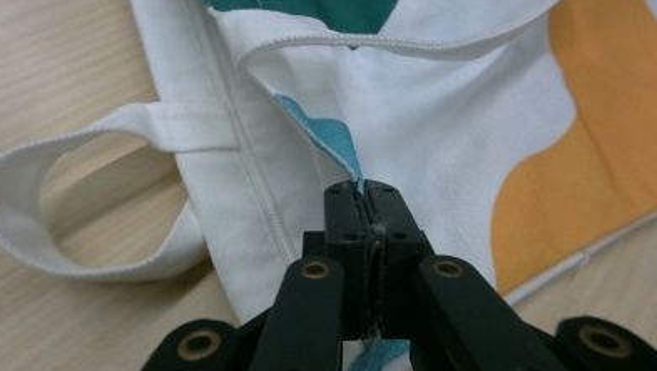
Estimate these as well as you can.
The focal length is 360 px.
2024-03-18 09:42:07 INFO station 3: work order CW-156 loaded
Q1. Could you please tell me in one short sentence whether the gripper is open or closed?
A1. The gripper appears to be closed.

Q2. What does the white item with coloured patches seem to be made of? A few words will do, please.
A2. Woven fabric, perhaps cotton

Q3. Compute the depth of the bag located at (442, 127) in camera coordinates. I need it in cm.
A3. Approximately 19.1 cm

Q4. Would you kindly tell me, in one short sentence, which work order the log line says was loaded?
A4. The log line says work order CW-156 was loaded.

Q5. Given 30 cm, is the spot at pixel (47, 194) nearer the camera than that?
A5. Yep

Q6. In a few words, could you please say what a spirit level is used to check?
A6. Whether a surface is level or plumb

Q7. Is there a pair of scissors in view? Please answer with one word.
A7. No

